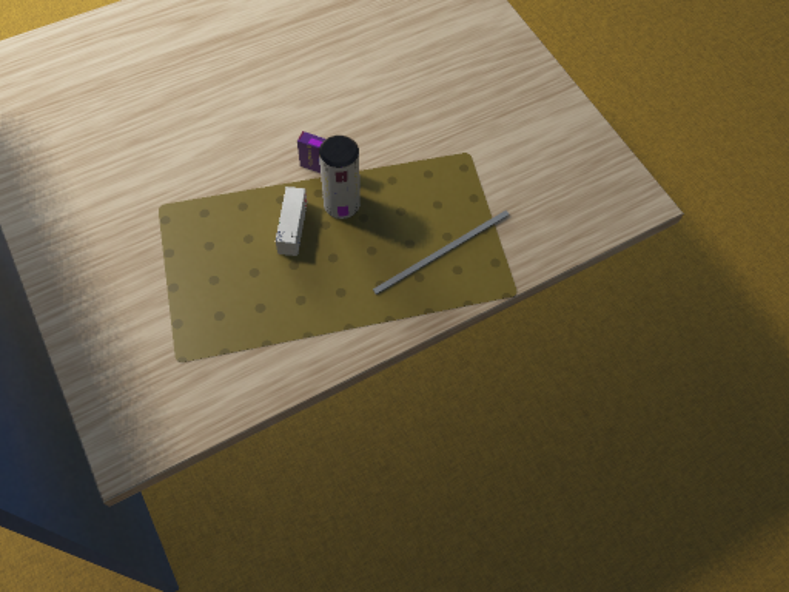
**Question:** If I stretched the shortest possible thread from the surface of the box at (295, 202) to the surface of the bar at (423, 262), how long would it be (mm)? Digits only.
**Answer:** 120

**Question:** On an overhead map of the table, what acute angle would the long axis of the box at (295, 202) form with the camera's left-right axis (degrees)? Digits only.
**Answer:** 84

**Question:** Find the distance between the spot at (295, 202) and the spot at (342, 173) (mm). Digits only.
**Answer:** 106

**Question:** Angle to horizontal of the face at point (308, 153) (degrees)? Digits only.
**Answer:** 89

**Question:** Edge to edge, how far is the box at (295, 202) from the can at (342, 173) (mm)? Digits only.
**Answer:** 25

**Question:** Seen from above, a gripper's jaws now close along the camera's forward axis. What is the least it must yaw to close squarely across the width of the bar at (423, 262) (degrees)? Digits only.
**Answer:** 35

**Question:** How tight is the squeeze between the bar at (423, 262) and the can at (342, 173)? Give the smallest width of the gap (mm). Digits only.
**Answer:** 116

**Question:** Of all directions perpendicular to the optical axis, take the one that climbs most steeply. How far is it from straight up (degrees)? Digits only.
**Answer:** 63

